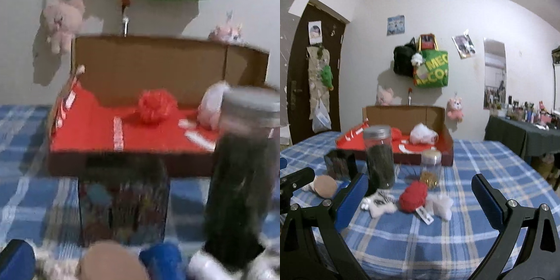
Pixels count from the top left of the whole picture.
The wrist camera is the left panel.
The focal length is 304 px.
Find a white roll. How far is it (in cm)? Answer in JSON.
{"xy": [215, 279], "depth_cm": 19.5}
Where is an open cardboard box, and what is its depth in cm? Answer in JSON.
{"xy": [173, 64], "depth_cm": 54.9}
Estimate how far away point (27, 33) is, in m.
1.258
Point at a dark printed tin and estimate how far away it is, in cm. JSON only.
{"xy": [124, 200], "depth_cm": 22.5}
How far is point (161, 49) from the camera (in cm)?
53.4
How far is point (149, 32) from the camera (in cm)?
132.0
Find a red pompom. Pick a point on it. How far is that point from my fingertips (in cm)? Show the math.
Where the fingertips would meet: at (158, 233), depth ≈ 13.1 cm
Red pompom: at (156, 106), depth ≈ 47.4 cm
Forward = object depth - fingertip depth = 47.4 - 13.1 = 34.3 cm
Right of the fingertips ≈ -0.4 cm
Down from the fingertips ≈ -11.1 cm
Straight-line distance = √(forward² + right² + down²) = √(34.3² + (-0.4)² + (-11.1)²) = 36.1 cm
